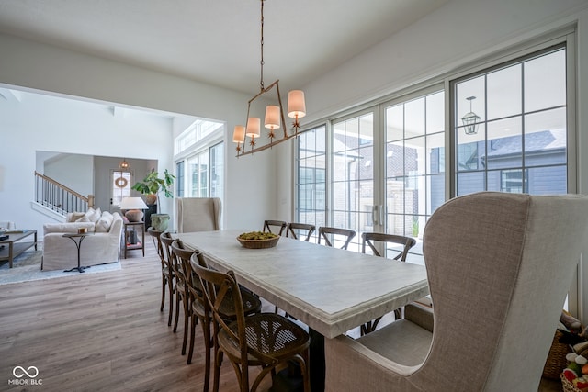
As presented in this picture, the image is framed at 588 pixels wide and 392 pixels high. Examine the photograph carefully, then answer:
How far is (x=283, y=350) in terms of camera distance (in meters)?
1.22

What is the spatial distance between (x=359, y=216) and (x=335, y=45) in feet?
6.89

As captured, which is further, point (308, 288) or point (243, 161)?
point (243, 161)

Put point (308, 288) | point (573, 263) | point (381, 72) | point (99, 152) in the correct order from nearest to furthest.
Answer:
point (573, 263), point (308, 288), point (381, 72), point (99, 152)

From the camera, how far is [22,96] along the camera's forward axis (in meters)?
6.93

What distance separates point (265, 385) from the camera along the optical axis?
1662 mm

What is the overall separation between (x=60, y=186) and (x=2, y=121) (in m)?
2.09

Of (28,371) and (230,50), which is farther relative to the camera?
(230,50)

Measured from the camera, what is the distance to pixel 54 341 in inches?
84.8

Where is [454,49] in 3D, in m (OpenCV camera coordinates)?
(1.44, -1.32, 2.39)

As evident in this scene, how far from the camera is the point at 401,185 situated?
2988mm

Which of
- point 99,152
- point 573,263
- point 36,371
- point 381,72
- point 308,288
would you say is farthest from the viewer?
point 99,152

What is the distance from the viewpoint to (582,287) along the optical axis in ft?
5.78

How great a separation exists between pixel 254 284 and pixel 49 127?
9044 millimetres

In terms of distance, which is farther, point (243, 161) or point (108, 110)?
point (108, 110)

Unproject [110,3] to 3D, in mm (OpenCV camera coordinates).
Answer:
(-1712, -1802, 2479)

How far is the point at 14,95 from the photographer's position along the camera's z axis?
6723 millimetres

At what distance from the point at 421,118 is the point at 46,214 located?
30.3ft

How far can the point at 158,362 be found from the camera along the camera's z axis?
74.7 inches

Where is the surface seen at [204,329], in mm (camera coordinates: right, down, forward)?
(-527, 784, 1562)

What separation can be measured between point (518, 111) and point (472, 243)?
215cm

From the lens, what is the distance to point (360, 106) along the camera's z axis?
3416mm

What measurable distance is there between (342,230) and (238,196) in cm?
251
